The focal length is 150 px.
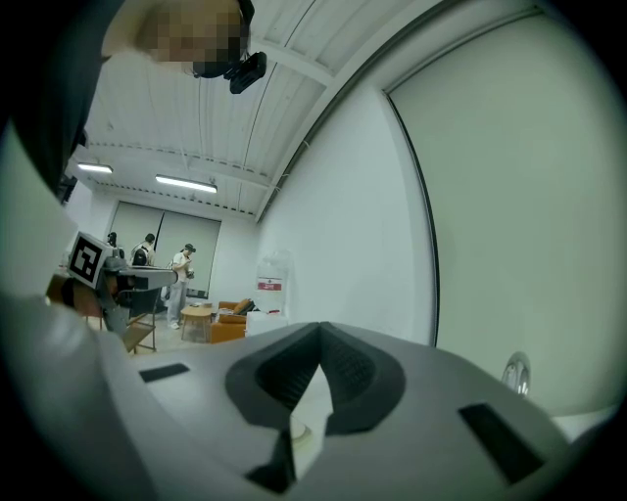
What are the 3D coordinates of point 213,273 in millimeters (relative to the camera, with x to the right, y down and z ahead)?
(-2779, 661, 3495)

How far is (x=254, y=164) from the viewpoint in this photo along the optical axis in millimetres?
2193

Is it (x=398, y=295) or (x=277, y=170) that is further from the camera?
(x=277, y=170)

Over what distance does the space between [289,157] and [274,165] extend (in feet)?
1.93

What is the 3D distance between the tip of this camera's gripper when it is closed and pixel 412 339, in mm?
434

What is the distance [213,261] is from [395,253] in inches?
173.29

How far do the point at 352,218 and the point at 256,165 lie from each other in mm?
2311

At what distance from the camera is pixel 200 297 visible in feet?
10.83

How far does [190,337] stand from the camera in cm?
183.0

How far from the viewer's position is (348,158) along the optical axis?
831 millimetres

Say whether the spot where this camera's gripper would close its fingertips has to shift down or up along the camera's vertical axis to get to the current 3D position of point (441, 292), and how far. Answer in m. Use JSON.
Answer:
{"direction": "down", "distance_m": 0.105}

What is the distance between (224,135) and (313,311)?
2453mm

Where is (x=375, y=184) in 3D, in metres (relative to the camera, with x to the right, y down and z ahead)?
(0.264, -0.288, 0.601)

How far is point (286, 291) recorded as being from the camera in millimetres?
1263

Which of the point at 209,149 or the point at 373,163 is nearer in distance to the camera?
the point at 373,163

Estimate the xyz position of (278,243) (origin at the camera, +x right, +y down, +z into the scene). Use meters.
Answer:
(-0.479, -0.075, 1.856)

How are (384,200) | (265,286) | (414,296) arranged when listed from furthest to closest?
1. (265,286)
2. (384,200)
3. (414,296)

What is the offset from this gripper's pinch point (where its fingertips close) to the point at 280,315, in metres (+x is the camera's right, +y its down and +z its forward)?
(-0.298, 0.522, 1.087)

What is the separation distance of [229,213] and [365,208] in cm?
434.5

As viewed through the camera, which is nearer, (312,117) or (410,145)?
(410,145)

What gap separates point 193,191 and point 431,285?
181.28 inches

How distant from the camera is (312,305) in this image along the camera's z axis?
877 mm

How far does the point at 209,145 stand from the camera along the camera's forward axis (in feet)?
5.57

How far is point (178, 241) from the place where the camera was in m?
3.26

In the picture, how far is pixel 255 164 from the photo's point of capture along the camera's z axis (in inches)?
86.27

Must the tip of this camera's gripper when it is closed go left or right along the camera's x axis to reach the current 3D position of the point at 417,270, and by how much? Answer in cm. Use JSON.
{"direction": "right", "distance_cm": 32.4}

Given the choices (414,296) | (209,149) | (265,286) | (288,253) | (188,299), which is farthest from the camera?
(188,299)
